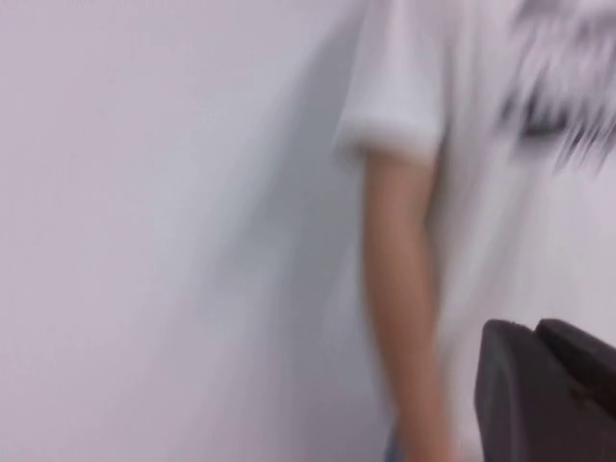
**Question:** In this picture, how far from the camera is pixel column 330, row 62?
**Answer:** around 56 centimetres

**Question:** In this picture, how far from the camera is pixel column 96, row 98?
**Answer:** around 53 centimetres

**Question:** In this picture, how far from the camera is pixel column 264, row 215?
**Answer:** around 57 centimetres

**Question:** In this picture, how far from the camera is pixel column 158, row 313?
**Answer:** around 57 centimetres

**Question:** In this picture, how far from the camera is pixel column 101, row 85?
**Answer:** around 53 centimetres

**Question:** In this picture, how far from the camera is pixel column 208, row 52?
**Answer:** around 54 centimetres

**Question:** Determine the distance from pixel column 101, row 85 to pixel column 158, row 313.
**Answer:** around 22 centimetres

**Question:** Between pixel column 218, row 137 and pixel column 264, row 215, how far is it?
**Answer:** around 9 centimetres

